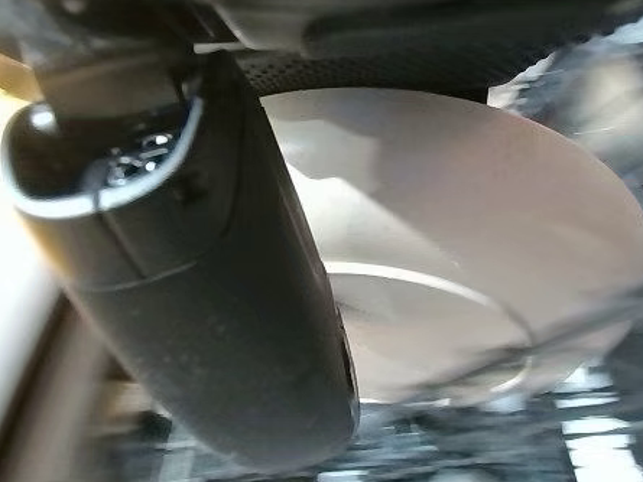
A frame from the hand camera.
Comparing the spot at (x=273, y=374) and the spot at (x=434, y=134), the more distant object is the spot at (x=434, y=134).
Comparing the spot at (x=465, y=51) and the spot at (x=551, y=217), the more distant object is the spot at (x=551, y=217).
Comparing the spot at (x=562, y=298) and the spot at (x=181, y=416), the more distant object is the spot at (x=562, y=298).
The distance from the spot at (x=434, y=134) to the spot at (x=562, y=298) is 6.2 centimetres.
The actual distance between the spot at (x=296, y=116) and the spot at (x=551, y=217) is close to 6.7 centimetres.
